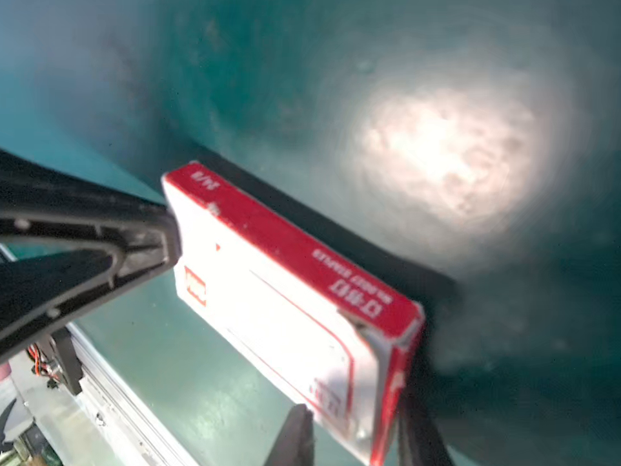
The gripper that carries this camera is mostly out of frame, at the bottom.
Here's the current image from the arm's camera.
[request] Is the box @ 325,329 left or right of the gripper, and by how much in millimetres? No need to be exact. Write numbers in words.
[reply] left: three millimetres
